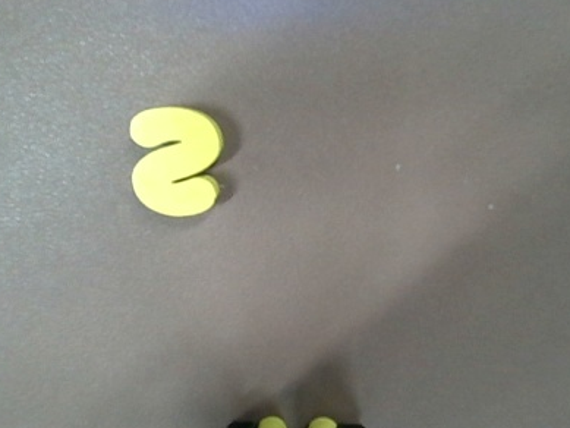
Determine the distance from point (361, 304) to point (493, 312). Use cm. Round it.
~4 cm.
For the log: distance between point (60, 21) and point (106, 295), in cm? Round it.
~7 cm.
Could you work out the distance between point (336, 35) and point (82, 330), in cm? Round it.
~10 cm.
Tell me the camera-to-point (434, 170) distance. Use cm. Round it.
~14 cm.
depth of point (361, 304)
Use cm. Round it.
~15 cm.
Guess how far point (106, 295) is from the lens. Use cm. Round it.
~15 cm.
